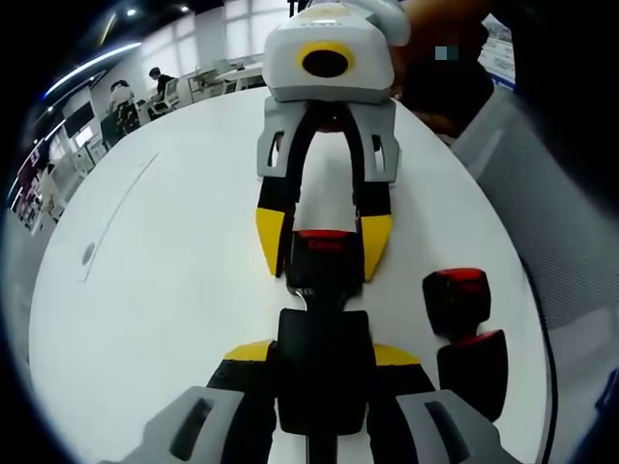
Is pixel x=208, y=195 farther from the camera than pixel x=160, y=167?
no
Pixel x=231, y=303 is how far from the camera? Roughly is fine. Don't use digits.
fourteen centimetres
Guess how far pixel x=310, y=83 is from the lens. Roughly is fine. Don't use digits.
ten centimetres
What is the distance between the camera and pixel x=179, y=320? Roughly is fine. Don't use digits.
twelve centimetres
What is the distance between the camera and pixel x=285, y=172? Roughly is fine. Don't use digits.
thirteen centimetres
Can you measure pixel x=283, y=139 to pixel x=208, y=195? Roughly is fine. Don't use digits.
twelve centimetres
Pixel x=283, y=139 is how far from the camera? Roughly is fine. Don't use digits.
thirteen centimetres
